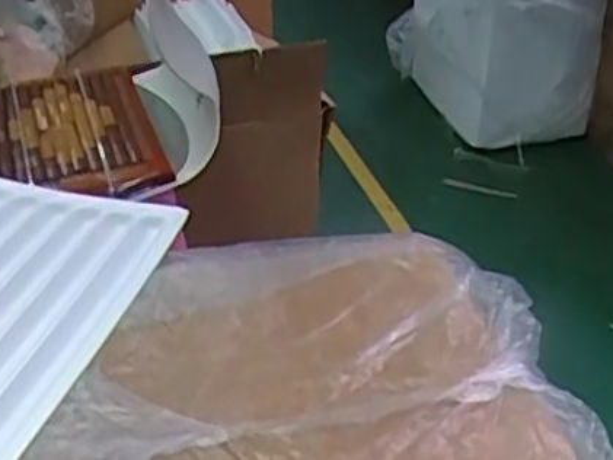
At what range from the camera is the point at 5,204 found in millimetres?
411

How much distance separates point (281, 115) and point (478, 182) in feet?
2.249

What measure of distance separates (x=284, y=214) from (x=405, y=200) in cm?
32.2

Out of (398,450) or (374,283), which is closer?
(398,450)

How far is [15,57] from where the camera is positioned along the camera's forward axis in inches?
62.97

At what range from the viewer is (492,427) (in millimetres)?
775

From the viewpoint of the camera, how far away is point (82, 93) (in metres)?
1.274

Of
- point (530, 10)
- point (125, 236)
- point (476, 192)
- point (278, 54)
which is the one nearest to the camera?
point (125, 236)

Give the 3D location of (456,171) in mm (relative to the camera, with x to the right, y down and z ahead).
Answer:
(375, -148, 2113)

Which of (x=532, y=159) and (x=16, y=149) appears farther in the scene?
(x=532, y=159)

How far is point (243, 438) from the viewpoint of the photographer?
75.2cm

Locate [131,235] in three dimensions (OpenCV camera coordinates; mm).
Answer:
(-81, 2, 397)

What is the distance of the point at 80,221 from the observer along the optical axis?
404mm

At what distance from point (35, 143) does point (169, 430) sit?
563 millimetres

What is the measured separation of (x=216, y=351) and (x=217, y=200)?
3.247ft

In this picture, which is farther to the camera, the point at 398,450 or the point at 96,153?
the point at 96,153

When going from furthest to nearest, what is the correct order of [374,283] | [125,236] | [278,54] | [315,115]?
[315,115], [278,54], [374,283], [125,236]

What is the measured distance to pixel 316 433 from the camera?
29.39 inches

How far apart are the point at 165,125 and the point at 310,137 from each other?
46.0 centimetres

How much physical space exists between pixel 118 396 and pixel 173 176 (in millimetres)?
391

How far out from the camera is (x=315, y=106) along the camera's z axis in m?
1.600

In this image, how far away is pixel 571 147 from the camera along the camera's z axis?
7.263 ft

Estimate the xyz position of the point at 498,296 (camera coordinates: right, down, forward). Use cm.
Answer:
(20.8, 7.2, 91.0)
